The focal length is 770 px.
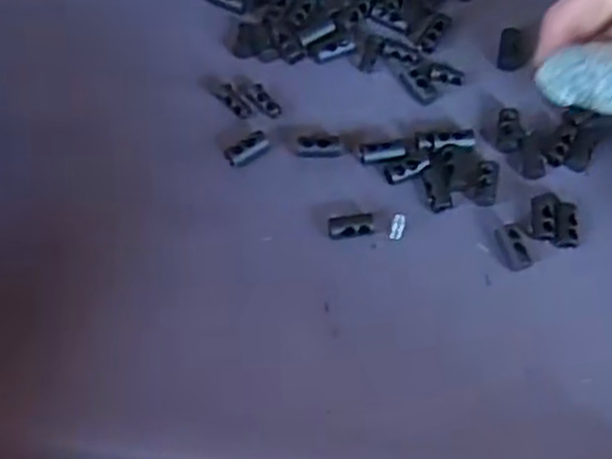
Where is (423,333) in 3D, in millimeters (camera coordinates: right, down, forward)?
(46, 40, 301)

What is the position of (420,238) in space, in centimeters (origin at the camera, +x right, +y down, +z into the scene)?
(4.7, 0.4, 31.4)

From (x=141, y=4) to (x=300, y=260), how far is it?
141 millimetres

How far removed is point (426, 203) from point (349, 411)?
89 millimetres

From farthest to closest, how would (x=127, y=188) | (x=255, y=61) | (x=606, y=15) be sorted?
(x=255, y=61), (x=127, y=188), (x=606, y=15)

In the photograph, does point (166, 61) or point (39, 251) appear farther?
point (166, 61)

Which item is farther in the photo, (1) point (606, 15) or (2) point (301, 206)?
(2) point (301, 206)

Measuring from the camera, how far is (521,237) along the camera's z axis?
310 millimetres

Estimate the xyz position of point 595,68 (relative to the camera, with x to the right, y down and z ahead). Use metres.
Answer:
(0.102, -0.057, 0.273)

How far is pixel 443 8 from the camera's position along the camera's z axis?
35.6cm

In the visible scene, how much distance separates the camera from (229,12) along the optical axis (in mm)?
353

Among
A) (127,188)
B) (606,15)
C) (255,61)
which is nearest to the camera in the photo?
(606,15)

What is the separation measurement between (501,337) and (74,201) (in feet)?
0.57

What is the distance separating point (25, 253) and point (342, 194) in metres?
0.13

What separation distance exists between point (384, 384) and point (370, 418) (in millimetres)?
14

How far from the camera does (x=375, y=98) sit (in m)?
0.34

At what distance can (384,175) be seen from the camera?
0.32 meters

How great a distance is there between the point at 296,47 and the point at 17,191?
133 millimetres

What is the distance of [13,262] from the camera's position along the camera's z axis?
0.29m

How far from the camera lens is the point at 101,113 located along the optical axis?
1.055 feet

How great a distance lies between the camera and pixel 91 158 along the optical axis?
31.2cm

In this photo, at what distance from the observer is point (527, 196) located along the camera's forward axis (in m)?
0.32

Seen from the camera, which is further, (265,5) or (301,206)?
(265,5)
